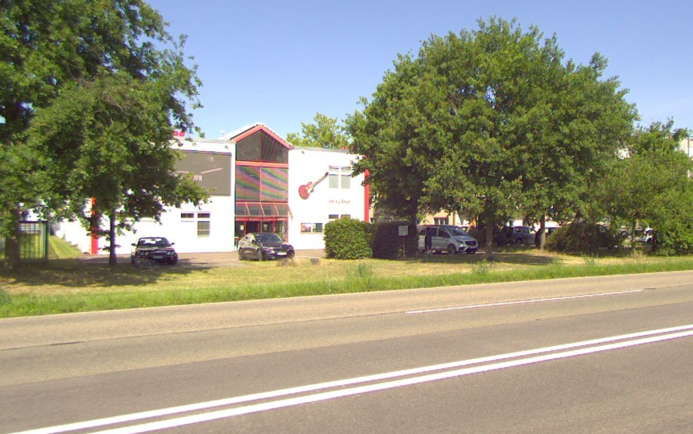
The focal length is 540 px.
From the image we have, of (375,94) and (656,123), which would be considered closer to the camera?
(375,94)

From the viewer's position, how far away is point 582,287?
11.4 metres

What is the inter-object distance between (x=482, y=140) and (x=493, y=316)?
14.4 m

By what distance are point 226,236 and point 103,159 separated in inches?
971

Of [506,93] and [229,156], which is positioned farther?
[229,156]

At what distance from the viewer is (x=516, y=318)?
7.72 m

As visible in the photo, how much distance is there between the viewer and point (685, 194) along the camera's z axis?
30580mm

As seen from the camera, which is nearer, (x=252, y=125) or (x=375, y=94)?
(x=375, y=94)

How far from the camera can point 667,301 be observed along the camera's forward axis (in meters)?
9.11

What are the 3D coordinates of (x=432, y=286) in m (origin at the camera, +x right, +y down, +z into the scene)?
(1.94, 1.50, 12.28)

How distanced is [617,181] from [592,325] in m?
25.1

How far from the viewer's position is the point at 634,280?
12.8 metres

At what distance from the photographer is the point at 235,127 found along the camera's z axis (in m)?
43.2

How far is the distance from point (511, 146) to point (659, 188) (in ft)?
51.1

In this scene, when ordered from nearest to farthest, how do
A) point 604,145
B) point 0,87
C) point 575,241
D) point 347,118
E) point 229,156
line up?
point 0,87 < point 604,145 < point 347,118 < point 575,241 < point 229,156

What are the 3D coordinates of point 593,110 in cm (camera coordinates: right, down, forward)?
(1031, -424, 2215)

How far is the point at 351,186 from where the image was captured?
43983 mm

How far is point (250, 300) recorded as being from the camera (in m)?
10.2

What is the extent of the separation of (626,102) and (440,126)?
7.50m

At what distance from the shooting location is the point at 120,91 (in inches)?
638

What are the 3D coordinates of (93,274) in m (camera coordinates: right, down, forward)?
(-8.27, 1.80, 18.28)

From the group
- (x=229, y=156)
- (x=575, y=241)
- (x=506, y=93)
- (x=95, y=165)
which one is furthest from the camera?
(x=229, y=156)

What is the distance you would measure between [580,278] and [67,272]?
50.6 ft
